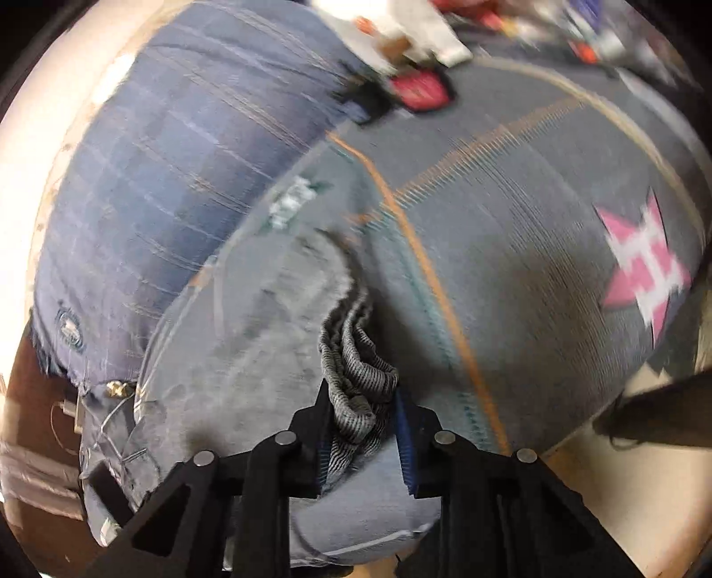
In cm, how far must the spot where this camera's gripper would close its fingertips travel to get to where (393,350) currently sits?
5.2

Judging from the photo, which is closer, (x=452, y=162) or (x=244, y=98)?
(x=452, y=162)

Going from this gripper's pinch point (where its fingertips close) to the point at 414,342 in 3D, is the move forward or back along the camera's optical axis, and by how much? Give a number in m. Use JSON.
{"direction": "forward", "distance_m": 0.041}

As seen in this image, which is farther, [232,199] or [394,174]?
[232,199]

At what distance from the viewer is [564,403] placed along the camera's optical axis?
10.4 cm

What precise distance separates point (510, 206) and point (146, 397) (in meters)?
0.677

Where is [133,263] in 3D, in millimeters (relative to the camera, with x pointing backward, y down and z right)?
(-450, -101, -503)

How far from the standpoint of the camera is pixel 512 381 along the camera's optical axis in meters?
0.126

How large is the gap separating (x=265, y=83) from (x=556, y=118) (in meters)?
0.428

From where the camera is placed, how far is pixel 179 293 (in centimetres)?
51.2

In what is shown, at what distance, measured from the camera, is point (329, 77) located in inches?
13.12

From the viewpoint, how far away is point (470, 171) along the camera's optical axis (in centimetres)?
18.5

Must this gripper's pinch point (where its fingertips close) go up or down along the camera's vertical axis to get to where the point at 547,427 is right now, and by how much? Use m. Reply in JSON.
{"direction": "down", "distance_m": 0.024}

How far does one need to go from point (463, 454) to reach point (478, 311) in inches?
4.07

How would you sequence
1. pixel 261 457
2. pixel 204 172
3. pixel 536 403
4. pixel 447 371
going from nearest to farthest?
pixel 261 457 < pixel 536 403 < pixel 447 371 < pixel 204 172

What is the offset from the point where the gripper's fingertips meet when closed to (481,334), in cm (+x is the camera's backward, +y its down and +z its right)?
(-1.9, -2.2, 7.0)

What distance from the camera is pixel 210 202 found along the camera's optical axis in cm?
42.5

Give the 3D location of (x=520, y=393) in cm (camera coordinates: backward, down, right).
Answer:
(-12.1, 4.5, 8.5)

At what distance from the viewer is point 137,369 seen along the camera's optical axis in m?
0.563

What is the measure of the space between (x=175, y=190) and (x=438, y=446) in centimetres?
55.7

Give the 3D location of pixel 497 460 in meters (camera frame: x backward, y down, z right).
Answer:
(-0.066, 0.046, 0.042)

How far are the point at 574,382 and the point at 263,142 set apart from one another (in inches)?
19.98

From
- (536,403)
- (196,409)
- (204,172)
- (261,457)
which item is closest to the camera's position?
(261,457)

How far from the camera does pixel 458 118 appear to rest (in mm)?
209

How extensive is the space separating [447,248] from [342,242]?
9.2 cm

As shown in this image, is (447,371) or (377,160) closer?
(447,371)

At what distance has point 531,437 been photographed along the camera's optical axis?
10.7 cm
